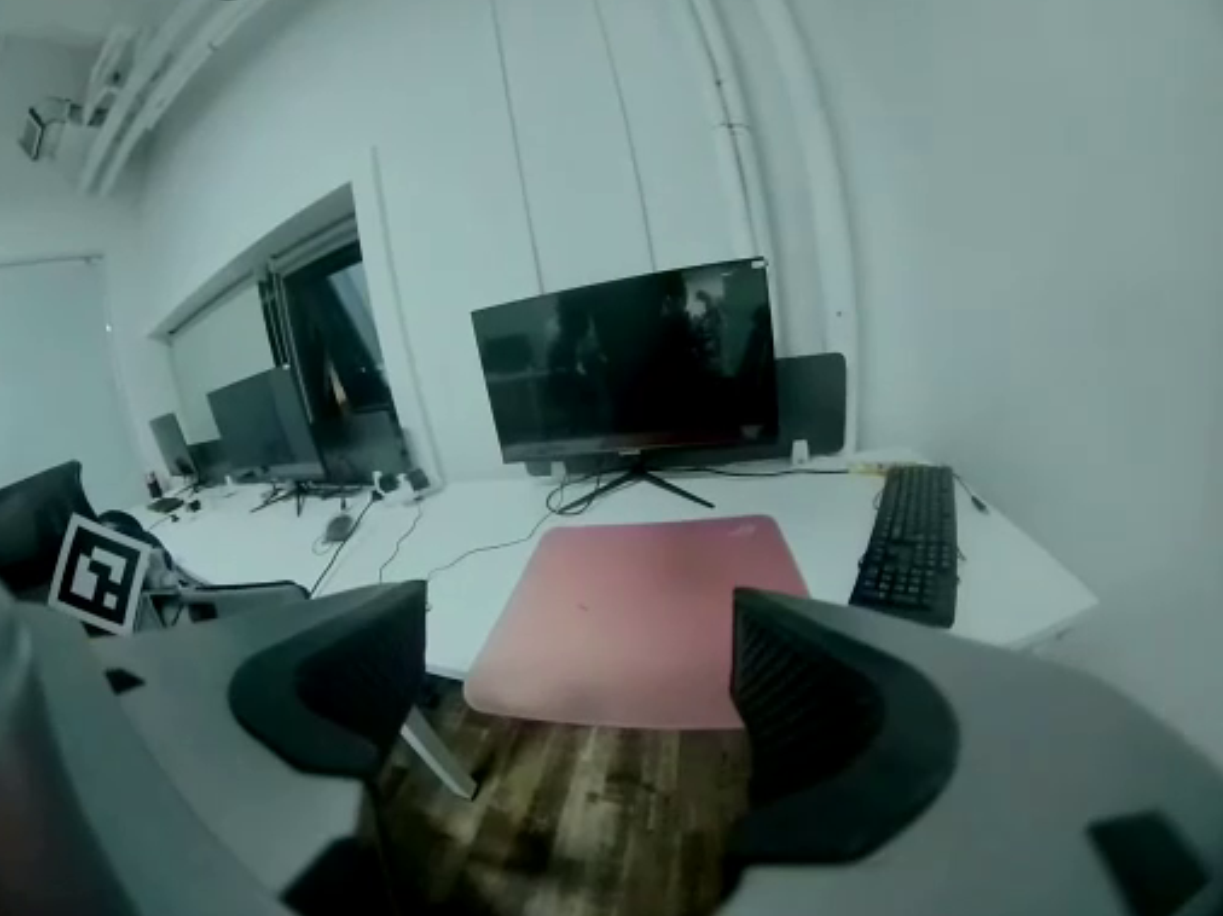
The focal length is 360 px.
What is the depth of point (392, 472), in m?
1.113
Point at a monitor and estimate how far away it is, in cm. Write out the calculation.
Pixel: (634, 366)
Endpoints: (487, 388), (773, 355)
Span in pixels = √((773 - 487)² + (388 - 355)²) = 288 px
True span ≈ 61.5 cm
Distance from the camera = focal length × true span / span in pixels = 360 × 61.5 / 288 = 76.9 cm
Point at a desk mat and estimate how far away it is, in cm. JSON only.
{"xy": [639, 622], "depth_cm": 46.1}
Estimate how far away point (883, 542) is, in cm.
45.0
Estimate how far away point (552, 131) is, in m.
0.848
